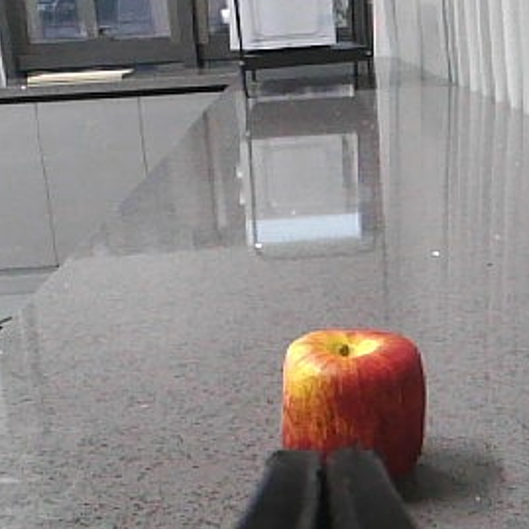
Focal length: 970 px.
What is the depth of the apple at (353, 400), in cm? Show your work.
Actual size ≈ 6.1 cm
Edge pixels: (284, 399), (424, 403)
Apparent size = √((424 - 284)² + (403 - 399)²) = 140 px
Depth = focal length × actual size / apparent size = 970 × 6.1 / 140 = 42.3 cm
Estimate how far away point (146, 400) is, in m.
0.562
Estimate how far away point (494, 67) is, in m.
2.050
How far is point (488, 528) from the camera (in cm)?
39.8
